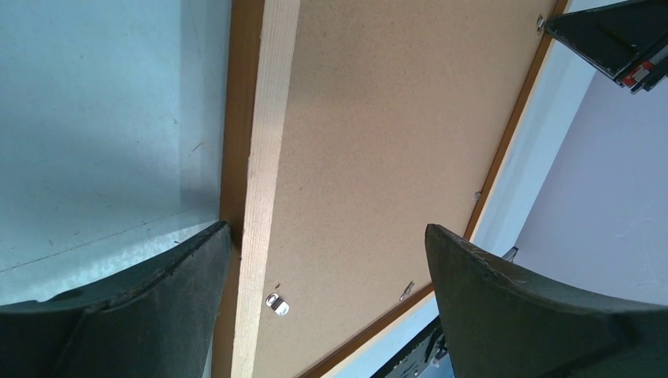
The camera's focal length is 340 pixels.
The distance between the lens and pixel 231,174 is 5.5 inches.
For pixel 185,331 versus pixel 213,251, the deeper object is pixel 213,251.
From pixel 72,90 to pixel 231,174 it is 2.3 inches.
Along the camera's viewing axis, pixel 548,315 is 2.5 inches out.
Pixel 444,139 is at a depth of 10.7 inches.
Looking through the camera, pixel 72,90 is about 3.8 inches away.
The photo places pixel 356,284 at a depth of 10.5 inches.
